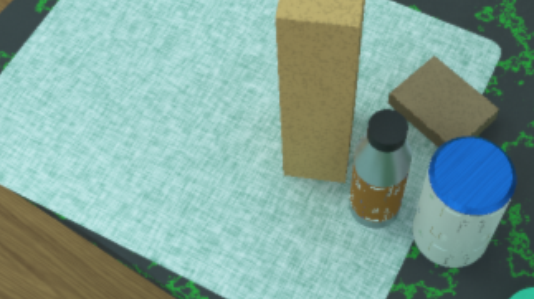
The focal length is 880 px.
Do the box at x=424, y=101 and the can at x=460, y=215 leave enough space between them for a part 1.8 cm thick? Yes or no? yes
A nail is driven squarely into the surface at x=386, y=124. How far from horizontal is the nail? approx. 90°
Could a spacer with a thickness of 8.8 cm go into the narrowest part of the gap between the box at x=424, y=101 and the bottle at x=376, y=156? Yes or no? no
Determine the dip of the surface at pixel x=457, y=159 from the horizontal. approx. 0°
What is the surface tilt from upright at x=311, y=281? approx. 90°
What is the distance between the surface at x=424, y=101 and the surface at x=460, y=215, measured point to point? approx. 17.8 cm
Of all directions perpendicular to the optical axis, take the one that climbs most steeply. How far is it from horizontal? approx. 27°
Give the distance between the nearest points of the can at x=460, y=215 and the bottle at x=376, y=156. approx. 1.4 cm
